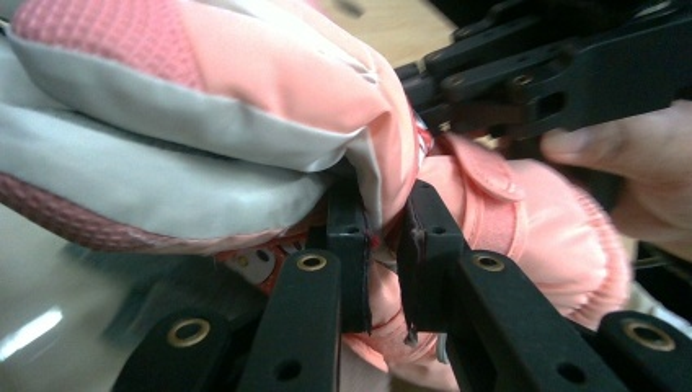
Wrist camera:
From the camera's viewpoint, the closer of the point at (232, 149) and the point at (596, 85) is the point at (232, 149).
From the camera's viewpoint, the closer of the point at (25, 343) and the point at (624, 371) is the point at (624, 371).
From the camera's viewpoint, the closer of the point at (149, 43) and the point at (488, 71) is the point at (149, 43).
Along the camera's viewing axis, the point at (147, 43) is 62 mm out.
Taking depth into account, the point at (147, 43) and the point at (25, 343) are 160 mm apart.
